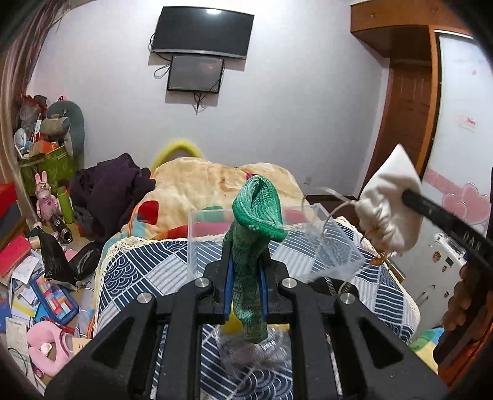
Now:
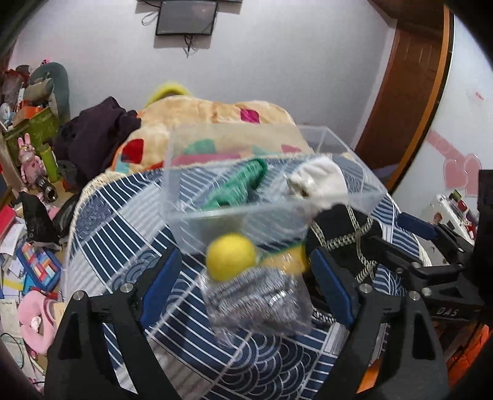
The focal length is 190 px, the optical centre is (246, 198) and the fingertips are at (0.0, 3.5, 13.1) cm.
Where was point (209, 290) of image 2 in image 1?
[222, 339]
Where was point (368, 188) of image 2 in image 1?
[354, 255]
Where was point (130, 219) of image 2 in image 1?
[156, 283]
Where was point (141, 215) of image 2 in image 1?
[166, 281]
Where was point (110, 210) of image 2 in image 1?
[138, 273]
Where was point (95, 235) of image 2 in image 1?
[125, 293]
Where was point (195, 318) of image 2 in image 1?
[210, 358]
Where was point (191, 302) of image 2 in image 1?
[207, 347]
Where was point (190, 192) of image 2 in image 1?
[205, 264]
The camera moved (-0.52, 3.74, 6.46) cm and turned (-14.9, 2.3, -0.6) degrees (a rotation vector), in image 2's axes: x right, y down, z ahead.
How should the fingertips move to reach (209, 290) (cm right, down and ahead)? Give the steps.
Match in image 1: (222, 339)
Lens distortion: too large to triangulate
Depth by eye ≈ 15.4 cm
Right of the camera ≈ -3.3 cm
Down from the camera ≈ 8.2 cm
From the fingertips = (right, down, depth) - fingertips = (-3.3, 8.2, 15.4) - (0.0, 3.5, 13.1) = (-3.3, 4.7, 2.3) cm
Would the fingertips close on that exact spot? no
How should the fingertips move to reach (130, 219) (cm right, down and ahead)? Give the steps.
Match in image 1: (156, 283)
Lens distortion: significant, but it mostly cancels in the depth
Corrected for the turn = (156, 283) rotated by (14.9, -2.3, 0.6) degrees = (153, 229)
Disparity in x = 153 - 130 = 23 px
Pixels from centre = 153 - 246 = -93 px
Depth = (focal length × move right - pixels from centre × move ahead) / disparity = (190 × (-0.52) - (-93) × 6.46) / 23 = (-98.8 - (-600.78)) / 23 = 501.98 / 23 = 21.8 cm
Right of the camera ≈ -15.5 cm
Down from the camera ≈ 2.7 cm
From the fingertips = (right, down, depth) - fingertips = (-15.5, 2.7, 21.8) - (0.0, 3.5, 13.1) = (-15.5, -0.8, 8.7) cm
Would the fingertips close on that exact spot? no
